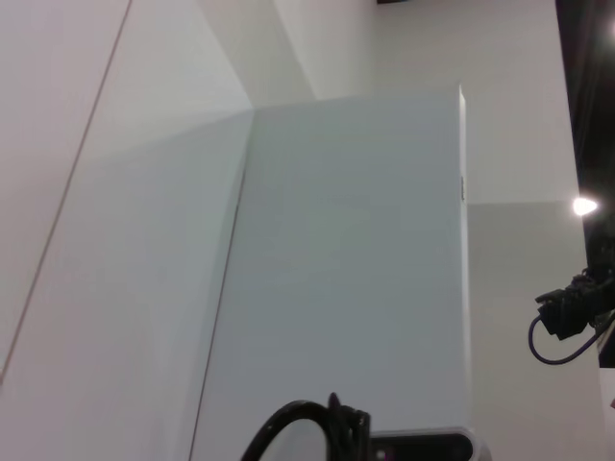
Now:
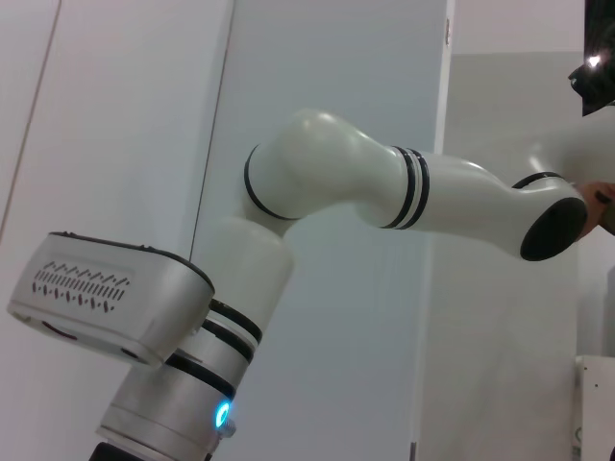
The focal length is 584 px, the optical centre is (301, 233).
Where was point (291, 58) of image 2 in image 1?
[304, 214]
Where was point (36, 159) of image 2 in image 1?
[31, 335]
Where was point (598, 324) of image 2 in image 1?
out of view
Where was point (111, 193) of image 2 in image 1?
[112, 367]
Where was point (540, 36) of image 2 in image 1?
[534, 189]
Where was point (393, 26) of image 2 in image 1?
[408, 184]
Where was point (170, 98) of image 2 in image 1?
[180, 258]
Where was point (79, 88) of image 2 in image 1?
[86, 253]
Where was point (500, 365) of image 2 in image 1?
out of view
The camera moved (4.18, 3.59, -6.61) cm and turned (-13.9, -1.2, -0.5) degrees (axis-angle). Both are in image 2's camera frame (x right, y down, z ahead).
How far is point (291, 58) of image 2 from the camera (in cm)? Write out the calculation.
Same point in image 1: (304, 214)
Lens distortion: small
Corrected for the turn = (304, 214) rotated by (13.9, 1.2, 0.5) degrees = (317, 68)
Shift in x = 317 - 291 = 26 px
Pixels from centre = 317 - 301 = 16 px
Depth = (focal length * move right - pixels from centre * move ahead) / shift = (584 * 4.18 - 16 * (-6.61)) / 26 = (2441.12 - (-105.76)) / 26 = 2546.88 / 26 = 98.0 cm
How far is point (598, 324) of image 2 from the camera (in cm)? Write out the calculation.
Same point in image 1: out of view, so can't triangulate
Depth: about 236.0 cm
